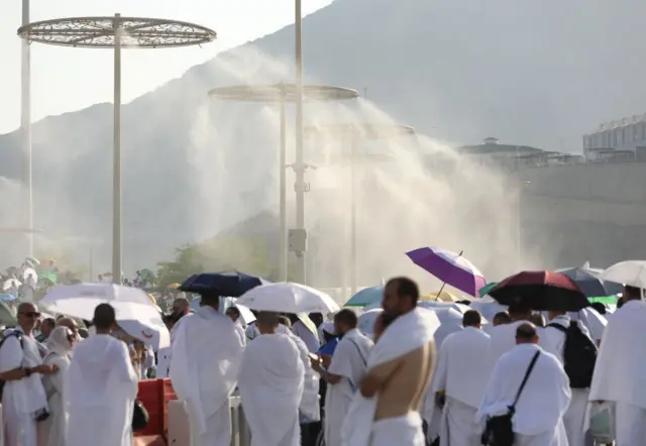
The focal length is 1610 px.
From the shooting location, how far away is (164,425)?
1531 centimetres

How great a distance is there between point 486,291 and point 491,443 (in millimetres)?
10789

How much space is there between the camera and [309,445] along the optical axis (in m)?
17.5

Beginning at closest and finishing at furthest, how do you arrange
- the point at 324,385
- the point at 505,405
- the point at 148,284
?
the point at 505,405
the point at 324,385
the point at 148,284

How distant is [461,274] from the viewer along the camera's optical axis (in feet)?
56.5

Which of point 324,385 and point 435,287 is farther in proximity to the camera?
point 435,287

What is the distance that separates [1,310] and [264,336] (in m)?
2.86

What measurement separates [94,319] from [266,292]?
2.23 meters

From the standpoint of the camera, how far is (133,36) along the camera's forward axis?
32.0m

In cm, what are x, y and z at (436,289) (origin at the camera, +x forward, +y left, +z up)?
(7762, -547, -318)

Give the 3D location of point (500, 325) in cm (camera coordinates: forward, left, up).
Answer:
(1424, -156, -91)

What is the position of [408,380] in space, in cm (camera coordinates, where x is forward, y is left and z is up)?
(943, -50, -92)

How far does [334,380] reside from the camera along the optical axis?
14289mm

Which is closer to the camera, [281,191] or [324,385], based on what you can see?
[324,385]

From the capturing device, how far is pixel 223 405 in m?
14.4

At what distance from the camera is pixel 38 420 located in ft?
47.0

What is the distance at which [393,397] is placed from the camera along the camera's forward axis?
30.9 feet

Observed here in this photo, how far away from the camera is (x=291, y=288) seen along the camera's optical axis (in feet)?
48.5

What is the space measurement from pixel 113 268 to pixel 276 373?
18.4 meters

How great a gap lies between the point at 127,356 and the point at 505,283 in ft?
10.8

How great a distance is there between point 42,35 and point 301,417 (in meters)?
17.0

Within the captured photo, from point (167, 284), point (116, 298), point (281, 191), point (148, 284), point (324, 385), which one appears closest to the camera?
point (116, 298)
